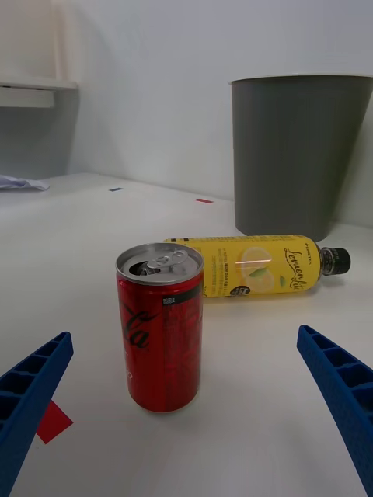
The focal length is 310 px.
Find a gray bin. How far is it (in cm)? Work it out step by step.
Pixel: (293, 152)
Edge pixels: (234, 158), (349, 158)
Size in pixels = 349 - 234 = 115 px
True size ≈ 16.5 cm
Distance from the camera = focal length * true size / size in pixels = 310 * 16.5 / 115 = 44.5 cm
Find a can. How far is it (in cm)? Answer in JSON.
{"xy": [159, 297], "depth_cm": 16.1}
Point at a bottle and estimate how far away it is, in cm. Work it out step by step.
Pixel: (227, 266)
Edge pixels: (257, 236), (259, 294)
Size in pixels = sqrt((259 - 257)^2 + (294 - 236)^2) = 58 px
True size ≈ 6.0 cm
Distance from the camera = focal length * true size / size in pixels = 310 * 6.0 / 58 = 32.1 cm
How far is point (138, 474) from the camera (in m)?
0.171
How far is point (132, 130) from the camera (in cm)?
83.4
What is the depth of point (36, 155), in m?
1.161
